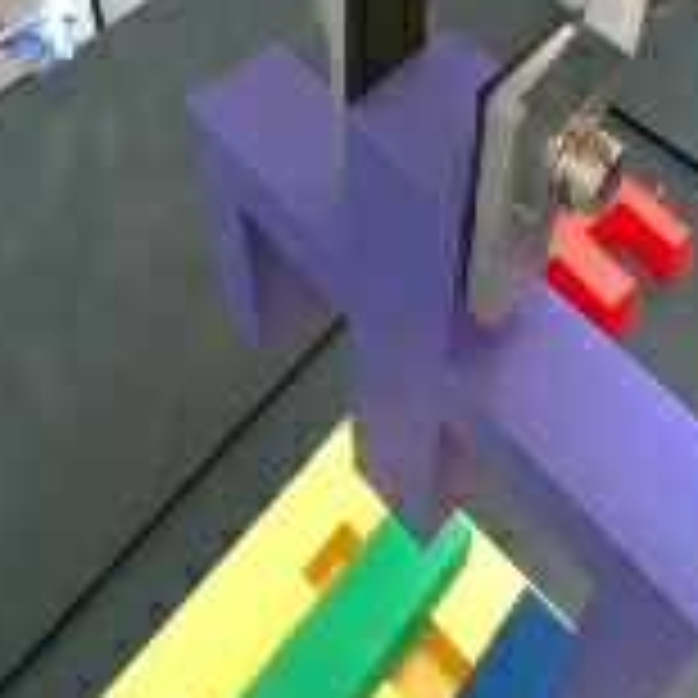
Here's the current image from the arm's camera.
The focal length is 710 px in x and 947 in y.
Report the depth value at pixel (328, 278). Approx. 18.9 cm.
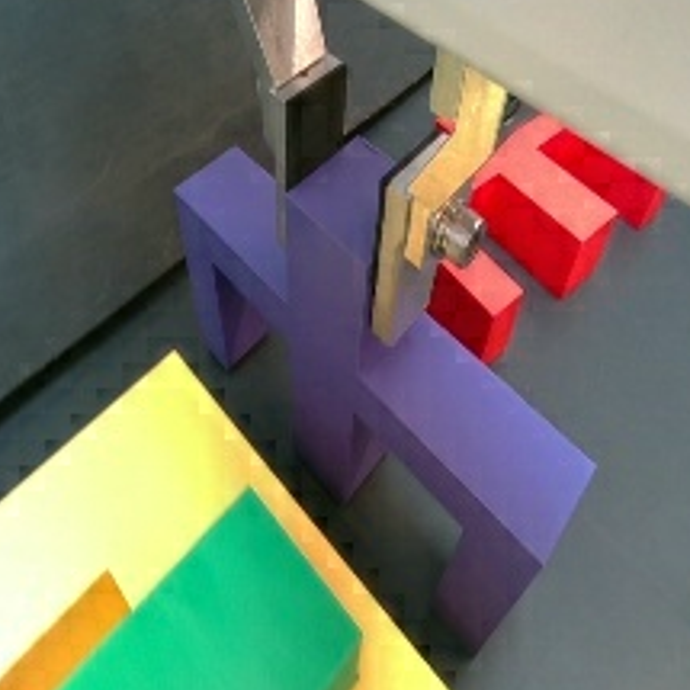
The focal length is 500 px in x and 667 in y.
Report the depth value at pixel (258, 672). Approx. 9.7 cm.
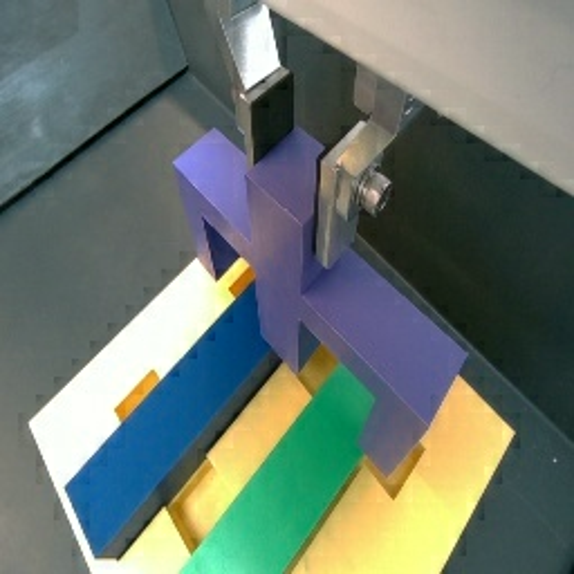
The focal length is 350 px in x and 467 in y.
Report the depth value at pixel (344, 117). Approx. 30.3 cm.
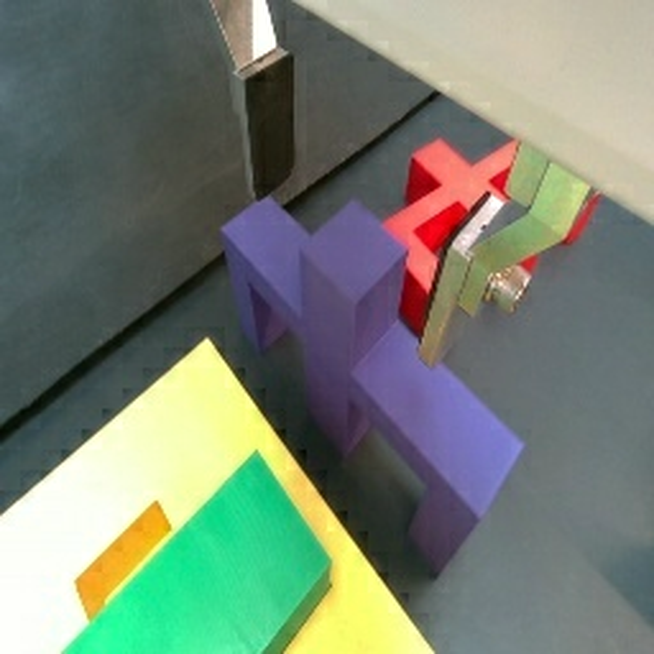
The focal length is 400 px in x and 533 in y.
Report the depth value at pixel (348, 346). Approx. 15.8 cm.
